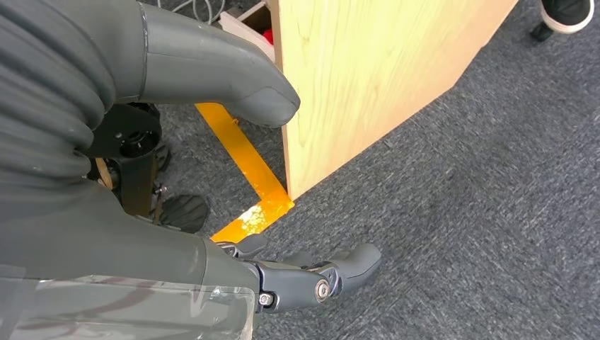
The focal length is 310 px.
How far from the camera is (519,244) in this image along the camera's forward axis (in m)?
0.721

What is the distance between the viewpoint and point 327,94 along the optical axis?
430 millimetres

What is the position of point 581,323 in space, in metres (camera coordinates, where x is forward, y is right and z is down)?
(0.658, 0.613, 0.324)

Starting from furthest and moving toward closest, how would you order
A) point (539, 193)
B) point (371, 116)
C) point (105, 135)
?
point (539, 193)
point (371, 116)
point (105, 135)

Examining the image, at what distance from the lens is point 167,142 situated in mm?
810

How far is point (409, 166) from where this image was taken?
795mm

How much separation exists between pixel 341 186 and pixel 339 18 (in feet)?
1.631

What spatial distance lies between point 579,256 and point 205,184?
0.915 m

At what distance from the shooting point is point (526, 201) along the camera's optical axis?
763mm

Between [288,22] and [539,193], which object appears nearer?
[288,22]

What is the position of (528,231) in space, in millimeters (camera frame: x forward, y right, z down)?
(734, 557, 139)

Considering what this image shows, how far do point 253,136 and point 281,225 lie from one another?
255mm

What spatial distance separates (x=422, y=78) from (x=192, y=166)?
0.584 m

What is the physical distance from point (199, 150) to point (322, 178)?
13.04 inches

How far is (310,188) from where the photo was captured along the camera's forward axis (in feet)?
2.503

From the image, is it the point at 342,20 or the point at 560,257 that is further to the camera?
the point at 560,257

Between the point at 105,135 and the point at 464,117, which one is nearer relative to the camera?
the point at 105,135

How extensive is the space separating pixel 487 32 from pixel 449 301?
1.986ft

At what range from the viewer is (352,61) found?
40.0cm

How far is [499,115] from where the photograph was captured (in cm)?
86.1

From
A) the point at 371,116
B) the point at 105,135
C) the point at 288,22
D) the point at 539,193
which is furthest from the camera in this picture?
the point at 539,193

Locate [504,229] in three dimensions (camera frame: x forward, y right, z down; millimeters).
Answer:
(735, 501, 136)

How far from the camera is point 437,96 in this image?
87.2 cm
